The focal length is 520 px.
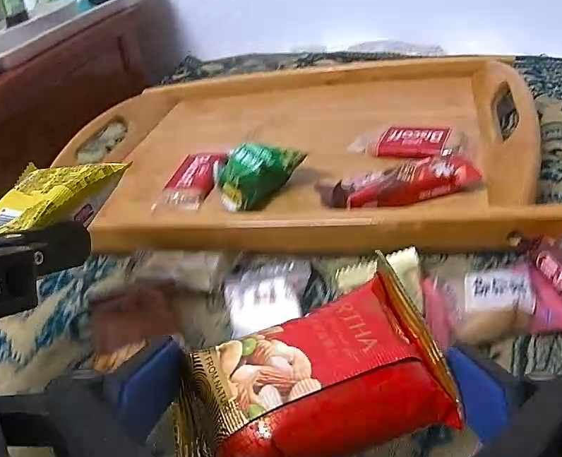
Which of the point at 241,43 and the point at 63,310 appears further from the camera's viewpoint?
the point at 241,43

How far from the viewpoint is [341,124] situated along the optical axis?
15.97 inches

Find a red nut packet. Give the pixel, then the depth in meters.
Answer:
(321,392), 0.121 meters

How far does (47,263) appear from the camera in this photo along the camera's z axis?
0.544ft

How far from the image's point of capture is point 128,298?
27.6 cm

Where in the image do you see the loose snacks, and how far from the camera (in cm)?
(491,300), 21.0 cm

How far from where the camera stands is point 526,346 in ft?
0.70

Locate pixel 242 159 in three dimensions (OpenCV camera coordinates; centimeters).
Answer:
(-2.4, -4.3, 32.9)

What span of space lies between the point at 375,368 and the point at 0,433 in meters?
0.09

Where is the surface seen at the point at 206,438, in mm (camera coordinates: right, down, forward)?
(-19, 51, 120)

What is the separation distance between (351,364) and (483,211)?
0.507ft

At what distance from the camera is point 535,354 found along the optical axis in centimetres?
20.7

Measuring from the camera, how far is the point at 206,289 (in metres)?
0.28

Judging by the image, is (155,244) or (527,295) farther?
(155,244)

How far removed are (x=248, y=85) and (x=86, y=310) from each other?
290 mm

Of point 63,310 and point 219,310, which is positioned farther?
point 63,310

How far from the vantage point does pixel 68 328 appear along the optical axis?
0.29m

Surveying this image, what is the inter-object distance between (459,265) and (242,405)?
0.17 metres

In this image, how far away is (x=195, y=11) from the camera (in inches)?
28.30
